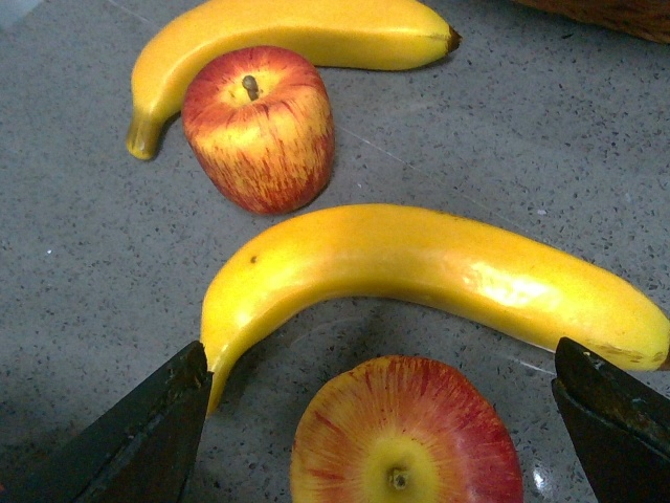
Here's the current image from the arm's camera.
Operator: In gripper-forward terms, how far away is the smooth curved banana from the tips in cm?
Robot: About 6.2 cm
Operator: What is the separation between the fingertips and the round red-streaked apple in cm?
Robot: About 3.3 cm
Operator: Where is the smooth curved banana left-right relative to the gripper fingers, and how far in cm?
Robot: Right by 2.4 cm
